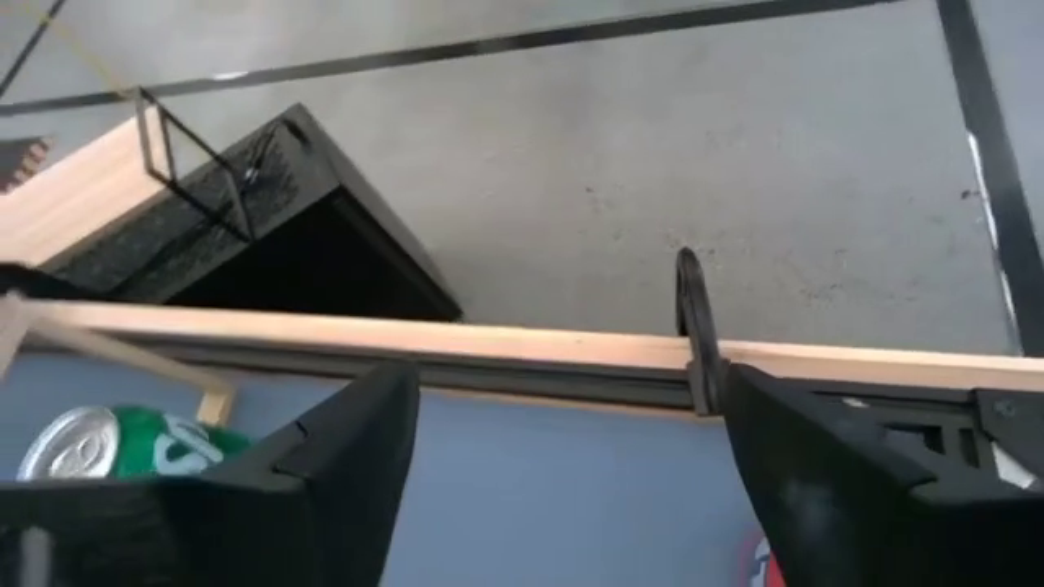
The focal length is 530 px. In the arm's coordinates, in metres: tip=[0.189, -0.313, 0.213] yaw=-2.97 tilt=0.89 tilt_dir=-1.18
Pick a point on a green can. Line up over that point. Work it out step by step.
Green can: at (124, 441)
Spot straight below the gripper: (646, 506)
Offset right in the image ~ -0.235 m
Offset up in the image ~ 0.021 m
Image right, in the arm's axes = (cos(yaw), sin(yaw)) = (cos(-2.97), sin(-2.97)) = (-0.985, -0.171)
Image up, in the arm's axes = (-sin(yaw), cos(yaw)) = (0.171, -0.985)
Move = offset right * image right + offset up * image up = -0.235 * (-0.985, -0.171) + 0.021 * (0.171, -0.985) = (0.235, 0.019) m
Target = tip + move = (0.189, -0.313) + (0.235, 0.019) = (0.424, -0.294) m
Distance to move = sqrt(0.235**2 + 0.019**2) = 0.236 m
Already lined up (within 0.02 m)? 0.236 >= 0.02, so no
